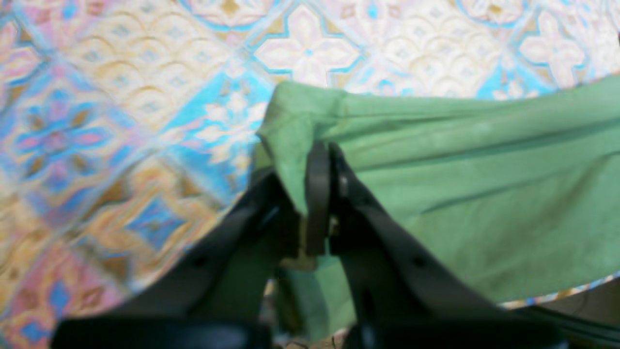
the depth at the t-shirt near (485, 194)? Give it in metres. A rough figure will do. 0.19
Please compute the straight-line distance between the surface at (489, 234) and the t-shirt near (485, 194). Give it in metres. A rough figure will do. 0.03
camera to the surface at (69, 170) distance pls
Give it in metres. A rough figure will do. 0.18
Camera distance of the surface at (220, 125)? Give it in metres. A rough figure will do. 0.19
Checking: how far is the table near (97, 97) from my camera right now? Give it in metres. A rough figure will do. 0.19
